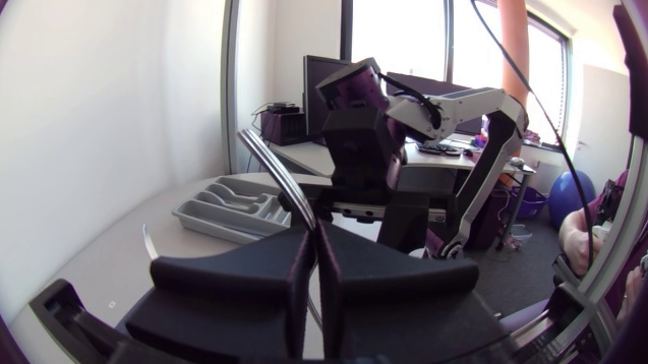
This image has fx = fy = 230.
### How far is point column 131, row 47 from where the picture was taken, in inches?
19 in

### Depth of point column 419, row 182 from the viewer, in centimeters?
228 cm

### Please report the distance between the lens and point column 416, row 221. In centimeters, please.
16 cm

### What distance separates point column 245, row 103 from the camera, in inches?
60 in

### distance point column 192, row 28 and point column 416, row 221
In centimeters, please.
117 cm

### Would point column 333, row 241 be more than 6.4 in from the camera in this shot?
no

